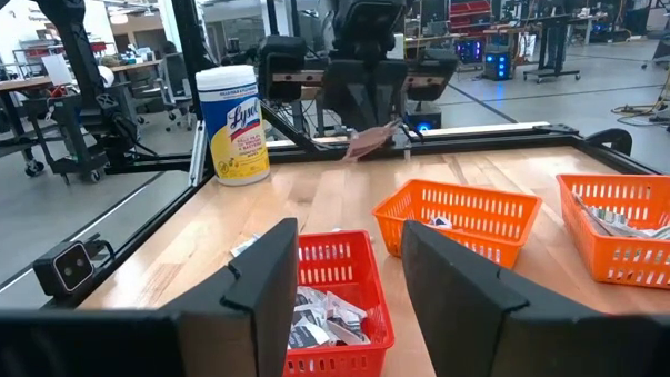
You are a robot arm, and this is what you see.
How far does the hand need to go straight ahead to be even with the red basket at (338, 263)? Report lengths in inches. Number only.
9.0
Robot, how far up or down in your own frame do you need to shift to line up with the red basket at (338, 263)? Report lengths in inches.
down 6.1
